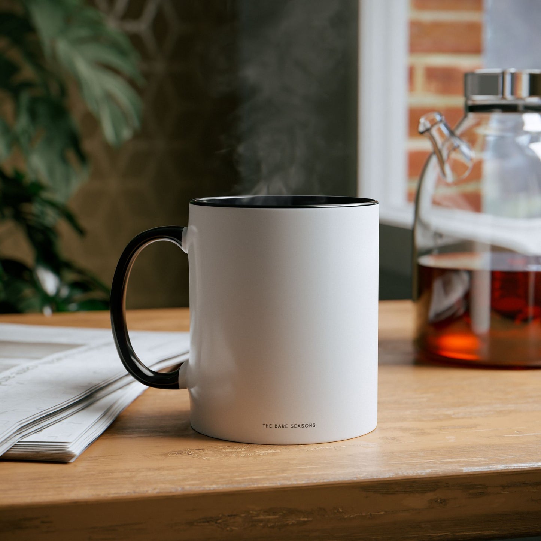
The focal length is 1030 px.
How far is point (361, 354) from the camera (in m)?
0.431
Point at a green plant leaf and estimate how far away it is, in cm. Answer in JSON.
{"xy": [51, 144], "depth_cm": 109.3}
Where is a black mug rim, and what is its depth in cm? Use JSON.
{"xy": [282, 201], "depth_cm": 47.2}
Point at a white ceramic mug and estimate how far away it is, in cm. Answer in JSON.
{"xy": [273, 316], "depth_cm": 41.7}
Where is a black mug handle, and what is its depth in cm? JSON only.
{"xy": [121, 307], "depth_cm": 45.2}
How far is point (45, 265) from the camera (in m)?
0.943
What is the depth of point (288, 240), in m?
0.414
